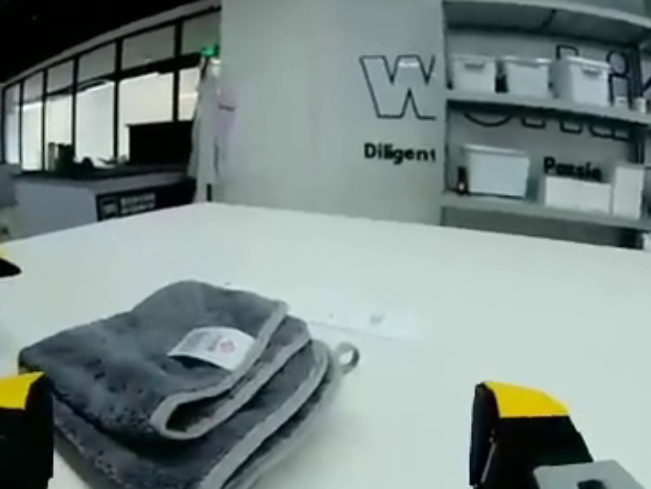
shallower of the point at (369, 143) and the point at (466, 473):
The point at (466, 473)
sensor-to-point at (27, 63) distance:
3.95 metres
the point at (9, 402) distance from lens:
0.07 metres
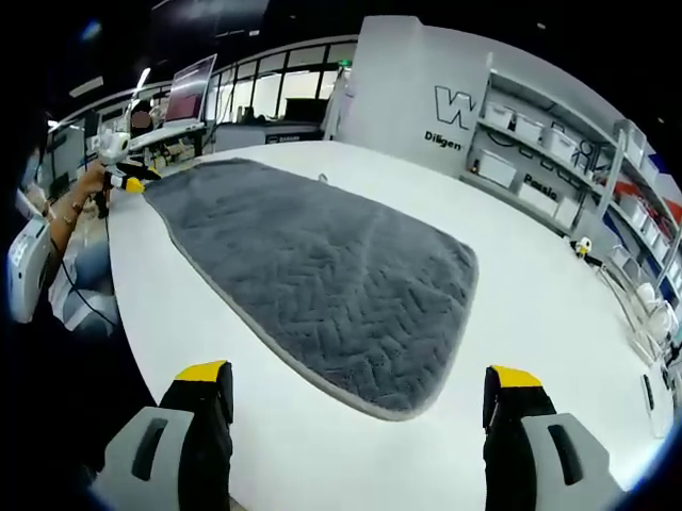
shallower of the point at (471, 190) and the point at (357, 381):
The point at (357, 381)
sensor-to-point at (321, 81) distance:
2.96 metres
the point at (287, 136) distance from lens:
2.19 metres
